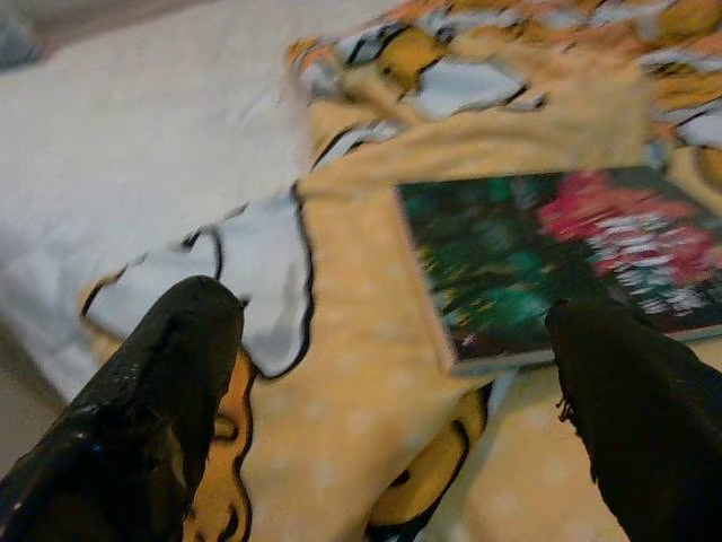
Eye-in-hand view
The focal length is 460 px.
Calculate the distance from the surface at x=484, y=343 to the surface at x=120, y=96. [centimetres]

Roughly 81.0 centimetres.

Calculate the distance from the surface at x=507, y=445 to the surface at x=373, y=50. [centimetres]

Roughly 40.8 centimetres.

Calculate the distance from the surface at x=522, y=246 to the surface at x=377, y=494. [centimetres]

Roughly 15.7 centimetres.

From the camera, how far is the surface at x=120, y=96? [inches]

Roughly 30.9 inches.

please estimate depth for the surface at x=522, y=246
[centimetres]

Roughly 26.5 centimetres.

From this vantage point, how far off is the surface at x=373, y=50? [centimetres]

Roughly 47.2 centimetres.

